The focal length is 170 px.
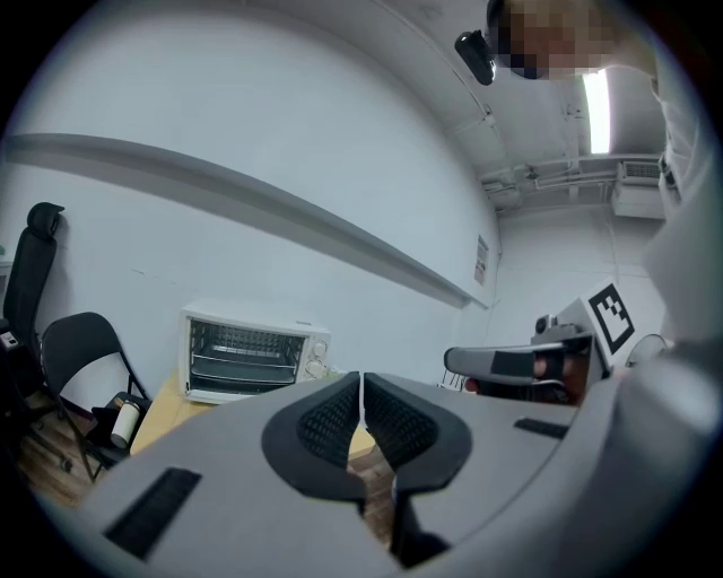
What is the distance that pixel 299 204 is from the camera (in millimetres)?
742

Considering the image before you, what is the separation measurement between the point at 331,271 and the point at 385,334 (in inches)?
24.90

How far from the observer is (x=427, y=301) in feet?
4.910

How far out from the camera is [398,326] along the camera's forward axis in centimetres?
130.6

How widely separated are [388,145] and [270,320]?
1250mm

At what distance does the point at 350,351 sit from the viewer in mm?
1076

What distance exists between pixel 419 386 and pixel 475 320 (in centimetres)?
258.9

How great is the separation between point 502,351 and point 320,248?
0.909 meters

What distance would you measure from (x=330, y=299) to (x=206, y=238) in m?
0.700

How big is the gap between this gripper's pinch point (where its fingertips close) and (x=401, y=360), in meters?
1.428

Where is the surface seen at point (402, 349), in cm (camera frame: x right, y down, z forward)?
(34.6, 51.7, 136.6)

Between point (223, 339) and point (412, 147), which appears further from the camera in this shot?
point (412, 147)

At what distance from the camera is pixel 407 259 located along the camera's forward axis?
115.9cm

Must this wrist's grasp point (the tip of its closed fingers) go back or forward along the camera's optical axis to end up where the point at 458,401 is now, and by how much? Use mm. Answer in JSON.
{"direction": "back", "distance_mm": 52}

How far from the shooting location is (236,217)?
657 millimetres

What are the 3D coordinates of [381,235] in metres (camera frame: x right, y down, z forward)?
(0.113, -0.302, 0.948)

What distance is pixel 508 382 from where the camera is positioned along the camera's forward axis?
98 millimetres

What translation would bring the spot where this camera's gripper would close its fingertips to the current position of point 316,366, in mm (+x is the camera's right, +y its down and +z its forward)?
(-147, 193, 388)

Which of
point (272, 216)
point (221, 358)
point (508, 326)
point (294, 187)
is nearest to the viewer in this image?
point (221, 358)

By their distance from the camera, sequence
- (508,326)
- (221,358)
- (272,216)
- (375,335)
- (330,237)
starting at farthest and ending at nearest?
(508,326) > (375,335) > (330,237) > (272,216) > (221,358)

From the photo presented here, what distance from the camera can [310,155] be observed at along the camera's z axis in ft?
2.217

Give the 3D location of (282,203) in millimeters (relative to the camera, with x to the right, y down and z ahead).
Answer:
(-391, -421, 757)

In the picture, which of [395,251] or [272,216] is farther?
[395,251]

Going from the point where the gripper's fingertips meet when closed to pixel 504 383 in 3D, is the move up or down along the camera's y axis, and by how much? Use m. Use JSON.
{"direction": "down", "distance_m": 0.023}

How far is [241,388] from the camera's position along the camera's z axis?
16.59 inches

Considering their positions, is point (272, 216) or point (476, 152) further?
point (476, 152)

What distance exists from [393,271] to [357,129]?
3.192 ft
